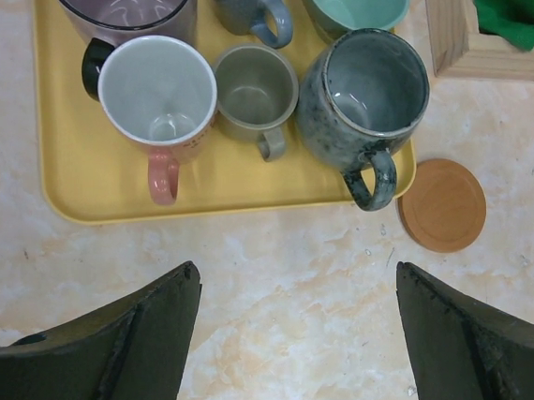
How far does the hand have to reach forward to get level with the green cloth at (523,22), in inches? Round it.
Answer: 11 in
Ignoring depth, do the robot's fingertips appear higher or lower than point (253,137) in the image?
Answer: lower
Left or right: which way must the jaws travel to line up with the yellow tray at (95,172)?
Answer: left
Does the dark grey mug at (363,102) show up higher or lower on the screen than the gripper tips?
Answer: higher
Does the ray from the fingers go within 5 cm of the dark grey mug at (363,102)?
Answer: nope
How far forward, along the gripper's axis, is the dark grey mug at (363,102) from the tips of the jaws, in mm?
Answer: 209 mm
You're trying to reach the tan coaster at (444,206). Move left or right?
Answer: right
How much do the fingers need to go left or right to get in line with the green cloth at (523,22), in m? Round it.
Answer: 0.20 m right
